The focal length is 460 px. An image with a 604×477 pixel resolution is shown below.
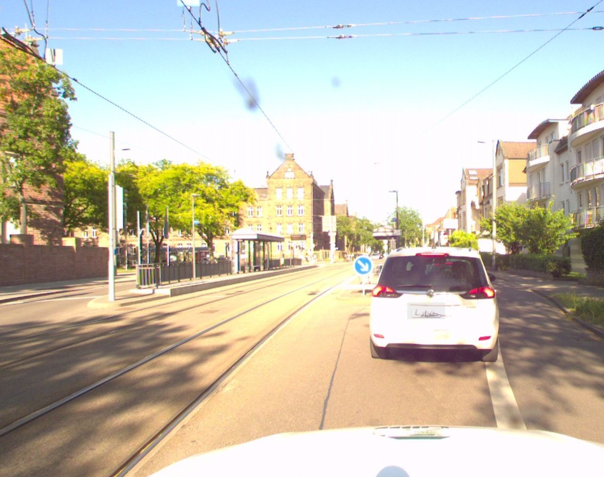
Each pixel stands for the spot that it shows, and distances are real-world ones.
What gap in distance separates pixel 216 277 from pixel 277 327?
60.6ft

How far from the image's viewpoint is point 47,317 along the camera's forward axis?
539 inches

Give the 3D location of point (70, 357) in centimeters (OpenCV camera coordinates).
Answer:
(-343, 185, 815)

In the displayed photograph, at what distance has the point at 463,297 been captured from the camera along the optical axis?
569cm

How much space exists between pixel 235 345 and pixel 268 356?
4.02 feet

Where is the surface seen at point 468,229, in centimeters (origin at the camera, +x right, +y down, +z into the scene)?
(2424, -128, 6309)

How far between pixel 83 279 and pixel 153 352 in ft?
92.7

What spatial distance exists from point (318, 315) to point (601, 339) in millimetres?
6574

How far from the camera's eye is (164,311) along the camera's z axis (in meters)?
14.5

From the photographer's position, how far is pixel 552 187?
3142cm

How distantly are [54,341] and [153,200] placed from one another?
165ft

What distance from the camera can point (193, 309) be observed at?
14.5 meters

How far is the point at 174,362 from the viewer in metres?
7.31

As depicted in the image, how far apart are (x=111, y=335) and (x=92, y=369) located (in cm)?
326

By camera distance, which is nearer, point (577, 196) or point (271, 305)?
point (271, 305)

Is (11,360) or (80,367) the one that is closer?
(80,367)

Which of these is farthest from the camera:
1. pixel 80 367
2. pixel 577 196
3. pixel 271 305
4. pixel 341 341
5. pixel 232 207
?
pixel 232 207

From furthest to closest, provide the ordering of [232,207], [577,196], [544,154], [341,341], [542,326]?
[232,207]
[544,154]
[577,196]
[542,326]
[341,341]

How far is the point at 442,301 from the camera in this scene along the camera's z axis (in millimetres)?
6247

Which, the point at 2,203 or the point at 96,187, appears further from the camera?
the point at 96,187

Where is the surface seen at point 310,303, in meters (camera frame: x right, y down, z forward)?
(0.43, 2.02, 14.84)

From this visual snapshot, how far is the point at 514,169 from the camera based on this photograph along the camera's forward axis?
45.9m

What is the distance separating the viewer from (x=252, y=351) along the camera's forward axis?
7.64 m
